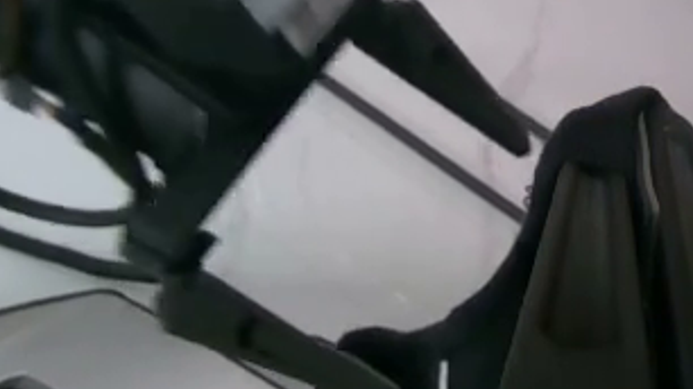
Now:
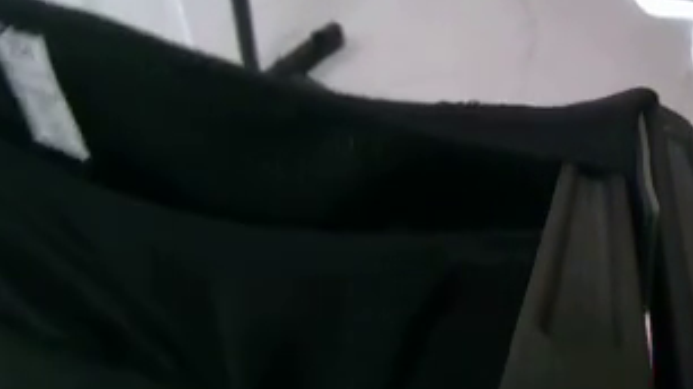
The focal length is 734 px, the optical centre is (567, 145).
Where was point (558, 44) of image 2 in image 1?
out of view
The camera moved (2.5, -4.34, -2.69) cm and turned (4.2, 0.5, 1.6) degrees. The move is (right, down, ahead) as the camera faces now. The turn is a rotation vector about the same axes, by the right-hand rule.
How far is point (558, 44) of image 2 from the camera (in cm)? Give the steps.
Same point in image 1: out of view, so can't triangulate
Depth by eye ≈ 142.6 cm
